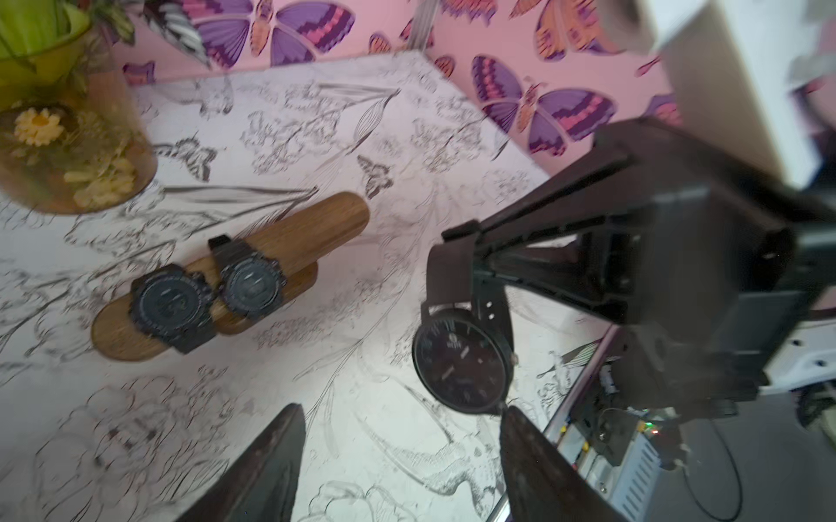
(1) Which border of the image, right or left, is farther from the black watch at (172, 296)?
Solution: Right
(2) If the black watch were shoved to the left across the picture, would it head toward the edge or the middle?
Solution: The edge
